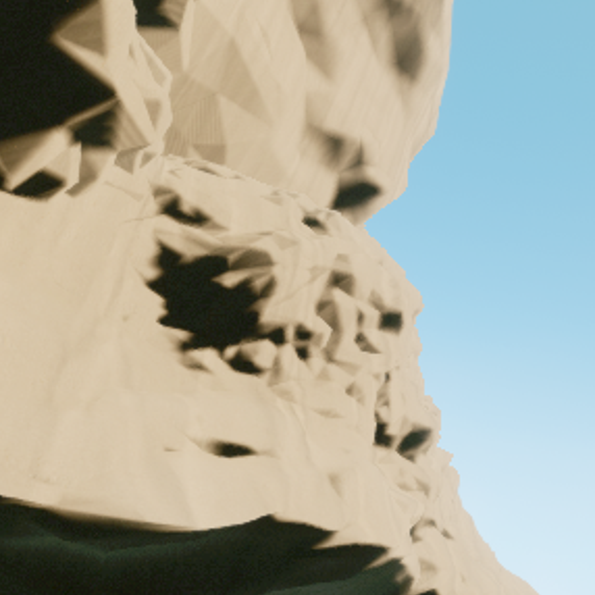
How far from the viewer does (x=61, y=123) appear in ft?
34.8

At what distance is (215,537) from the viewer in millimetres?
8242

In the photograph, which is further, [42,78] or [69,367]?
[42,78]

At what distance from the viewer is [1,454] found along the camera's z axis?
5.80 metres

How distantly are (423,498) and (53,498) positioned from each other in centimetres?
920

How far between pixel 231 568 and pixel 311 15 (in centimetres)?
1938

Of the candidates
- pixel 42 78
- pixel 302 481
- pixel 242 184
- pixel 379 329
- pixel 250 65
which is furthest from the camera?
pixel 250 65

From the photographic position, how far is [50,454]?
20.4 feet

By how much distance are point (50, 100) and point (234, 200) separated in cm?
580

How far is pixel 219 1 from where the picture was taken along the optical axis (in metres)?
17.5

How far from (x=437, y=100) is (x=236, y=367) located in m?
22.8

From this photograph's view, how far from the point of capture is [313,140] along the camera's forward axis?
2381cm

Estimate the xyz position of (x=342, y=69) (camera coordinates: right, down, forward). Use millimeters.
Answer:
(1717, -8254, 23839)

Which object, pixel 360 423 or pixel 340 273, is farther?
pixel 340 273

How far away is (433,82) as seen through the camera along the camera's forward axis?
2905 centimetres

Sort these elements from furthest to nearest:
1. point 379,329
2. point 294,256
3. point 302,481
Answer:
1. point 379,329
2. point 294,256
3. point 302,481

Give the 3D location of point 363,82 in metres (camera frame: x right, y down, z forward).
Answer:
(2.60, -8.23, 25.07)

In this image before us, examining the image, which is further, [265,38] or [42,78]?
[265,38]

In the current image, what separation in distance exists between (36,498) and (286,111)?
17.8m

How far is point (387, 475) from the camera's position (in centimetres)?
1273

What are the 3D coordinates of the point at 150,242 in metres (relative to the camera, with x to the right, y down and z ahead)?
(-2.72, -1.07, 13.03)

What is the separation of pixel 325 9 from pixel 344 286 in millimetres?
13339

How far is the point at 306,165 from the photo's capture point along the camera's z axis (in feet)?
78.7
